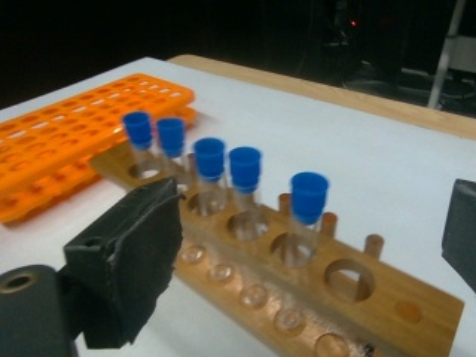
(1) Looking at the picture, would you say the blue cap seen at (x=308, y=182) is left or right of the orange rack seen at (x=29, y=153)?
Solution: right
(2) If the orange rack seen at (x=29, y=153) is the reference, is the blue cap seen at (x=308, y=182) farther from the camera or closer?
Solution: closer
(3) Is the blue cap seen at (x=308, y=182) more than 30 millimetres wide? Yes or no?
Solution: no
